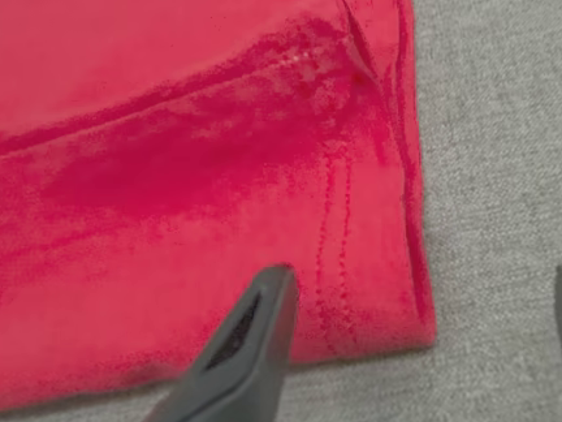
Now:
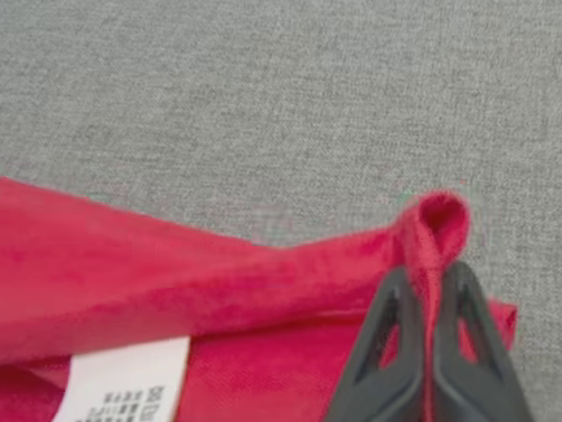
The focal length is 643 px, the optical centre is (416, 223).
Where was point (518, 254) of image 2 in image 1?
[501, 102]
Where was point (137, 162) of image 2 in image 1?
hidden
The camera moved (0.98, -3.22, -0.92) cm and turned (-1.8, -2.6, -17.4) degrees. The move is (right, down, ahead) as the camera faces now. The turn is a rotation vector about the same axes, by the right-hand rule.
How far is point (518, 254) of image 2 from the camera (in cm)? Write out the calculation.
Match in image 1: (501, 102)
Lens distortion: small
Corrected for the turn = (501, 102) rotated by (1.8, 2.6, 17.4) degrees = (567, 116)
Shift in y = 116 - 254 = -138 px
Pixels from centre = 116 - 223 = -107 px
Depth = (focal length * move down - pixels from centre * move ahead) / shift = (643 * (-3.22) - (-107) * (-0.92)) / (-138) = (-2070.46 - 98.44) / (-138) = -2168.9 / (-138) = 15.7 cm
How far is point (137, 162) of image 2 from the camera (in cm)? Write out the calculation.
Match in image 1: hidden, so can't triangulate
Depth: about 18.2 cm
